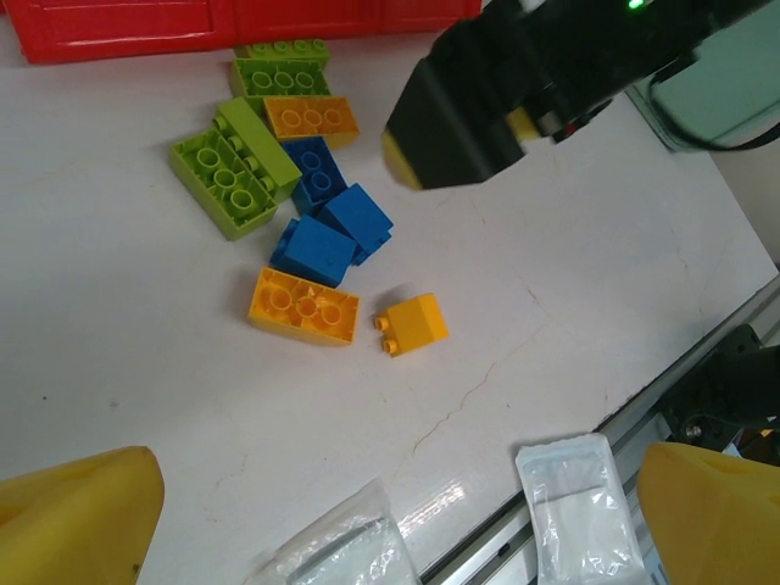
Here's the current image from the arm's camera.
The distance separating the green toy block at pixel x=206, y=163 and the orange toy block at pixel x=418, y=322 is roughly 165 mm.
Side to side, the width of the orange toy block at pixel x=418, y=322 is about 40 mm.
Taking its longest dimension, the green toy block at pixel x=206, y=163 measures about 66 mm.
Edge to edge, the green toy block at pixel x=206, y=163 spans 36 mm.
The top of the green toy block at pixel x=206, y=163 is 24 mm above the tabletop.
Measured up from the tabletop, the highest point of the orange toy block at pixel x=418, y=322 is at 33 mm.
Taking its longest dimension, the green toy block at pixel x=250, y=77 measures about 67 mm.
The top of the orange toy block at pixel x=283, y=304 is 22 mm above the tabletop.
